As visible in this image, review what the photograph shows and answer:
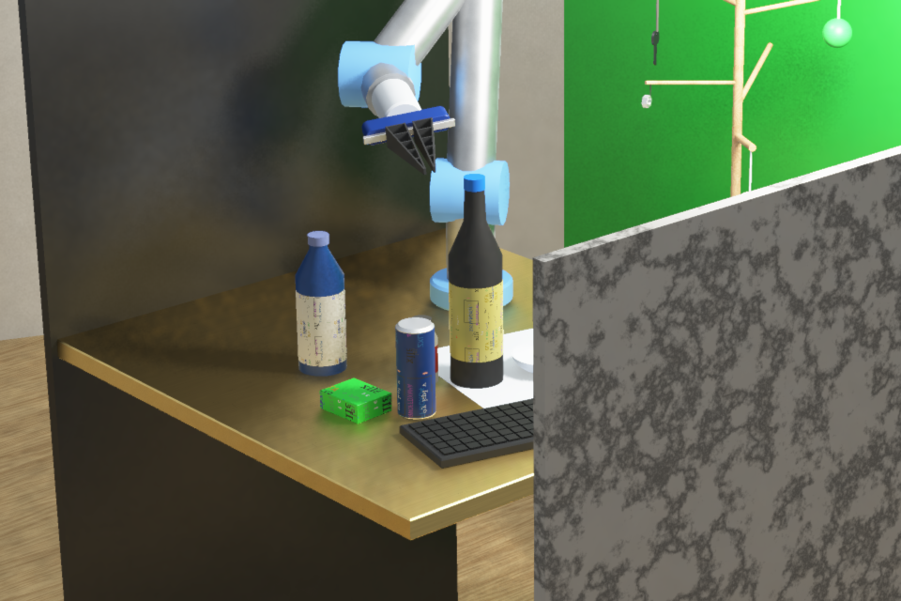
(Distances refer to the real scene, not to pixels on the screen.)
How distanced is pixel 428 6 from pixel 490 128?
0.21 metres

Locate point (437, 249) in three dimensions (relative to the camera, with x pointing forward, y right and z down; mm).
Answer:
(4163, -21, -83)

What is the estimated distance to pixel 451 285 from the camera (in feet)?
11.72

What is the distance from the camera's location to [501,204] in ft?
12.65

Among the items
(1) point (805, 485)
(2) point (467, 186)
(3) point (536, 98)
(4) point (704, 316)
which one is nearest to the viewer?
(4) point (704, 316)

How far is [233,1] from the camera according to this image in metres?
3.86

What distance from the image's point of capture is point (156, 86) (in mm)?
3809

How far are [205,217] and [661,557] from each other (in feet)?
3.65

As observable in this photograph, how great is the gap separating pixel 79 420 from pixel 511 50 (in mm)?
2475

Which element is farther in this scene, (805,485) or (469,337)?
(469,337)

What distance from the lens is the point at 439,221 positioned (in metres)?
3.88

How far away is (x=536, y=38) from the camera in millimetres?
6129

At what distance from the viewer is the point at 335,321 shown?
11.938 feet

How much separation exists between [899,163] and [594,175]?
1190 millimetres

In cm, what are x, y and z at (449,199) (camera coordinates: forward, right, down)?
(384.2, -0.2, -15.1)

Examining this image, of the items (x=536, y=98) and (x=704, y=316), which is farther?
(x=536, y=98)

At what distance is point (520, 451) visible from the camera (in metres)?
3.40

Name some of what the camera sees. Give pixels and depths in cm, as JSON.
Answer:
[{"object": "bottle", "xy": [476, 296], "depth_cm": 355.6}, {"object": "can", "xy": [415, 368], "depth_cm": 347.2}]
